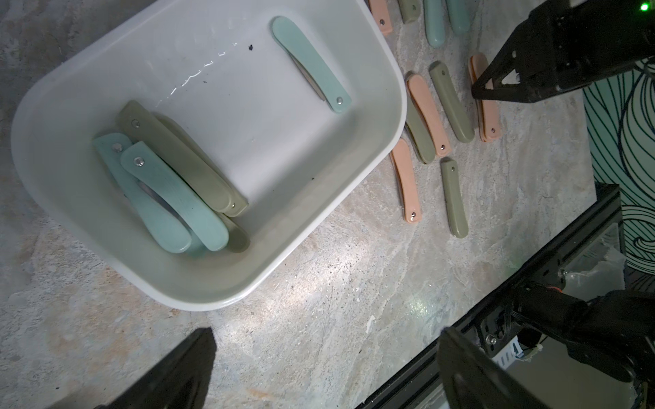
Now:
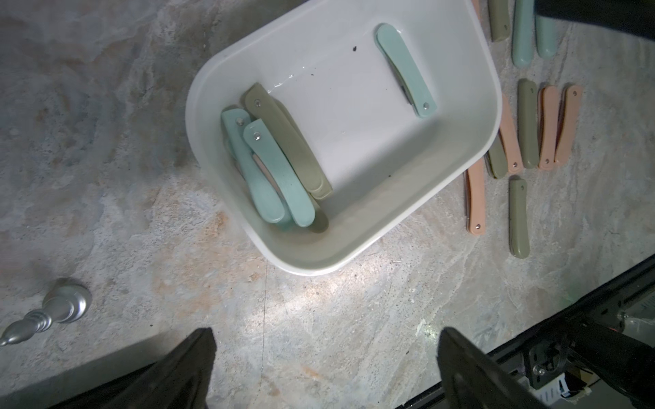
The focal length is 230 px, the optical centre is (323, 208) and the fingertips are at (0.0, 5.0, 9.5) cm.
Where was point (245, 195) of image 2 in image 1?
[140, 229]
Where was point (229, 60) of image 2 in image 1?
[66, 80]
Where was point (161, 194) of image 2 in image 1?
[40, 241]
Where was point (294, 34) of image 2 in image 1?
[152, 42]
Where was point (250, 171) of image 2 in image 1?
[140, 202]
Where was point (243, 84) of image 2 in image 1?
[114, 104]
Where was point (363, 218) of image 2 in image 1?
[283, 228]
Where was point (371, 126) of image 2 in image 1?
[284, 129]
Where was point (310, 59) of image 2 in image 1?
[196, 65]
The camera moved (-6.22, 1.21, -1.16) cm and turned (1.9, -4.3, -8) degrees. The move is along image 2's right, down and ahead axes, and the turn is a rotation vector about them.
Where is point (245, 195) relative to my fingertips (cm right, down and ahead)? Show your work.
Match in image 1: (140, 229)
Lens distortion: small
With the camera's turn undone = (140, 229) rotated by (-1.9, 4.3, 8) degrees = (165, 212)
Disparity in x = 165 − 245 = -80 px
Pixels from centre = 165 − 323 = -158 px
Depth = (focal length × move right − pixels from centre × move ahead) / disparity = (230 × (-6.22) − (-158) × (-1.16)) / (-80) = (-1430.6 − 183.28) / (-80) = -1613.88 / (-80) = 20.2 cm
Right of the camera = (x − centre x) × depth / focal length = (245 − 323) × 20.2 / 230 = -6.9 cm
Down from the camera = (y − centre y) × depth / focal length = (195 − 208) × 20.2 / 230 = -1.1 cm
From the fingertips = (right, down, depth) − fingertips = (-6.9, -1.1, 20.2) − (0.0, 5.0, 9.5) = (-6.9, -6.1, 10.7) cm
Between the fingers? no
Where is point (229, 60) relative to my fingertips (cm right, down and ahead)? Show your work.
Match in image 1: (66, 80)
Lens distortion: small
With the camera's turn undone = (66, 80) rotated by (-1.9, 4.3, 8) degrees = (123, 68)
Disparity in x = 123 − 229 = -106 px
Pixels from centre = 123 − 323 = -200 px
Depth = (focal length × move right − pixels from centre × move ahead) / disparity = (230 × (-6.22) − (-200) × (-1.16)) / (-106) = (-1430.6 − 232) / (-106) = -1662.6 / (-106) = 15.7 cm
Right of the camera ≈ -6.4 cm
Down from the camera ≈ -9.5 cm
From the fingertips = (right, down, depth) − fingertips = (-6.4, -9.5, 15.7) − (0.0, 5.0, 9.5) = (-6.4, -14.5, 6.2) cm
Between the fingers? no
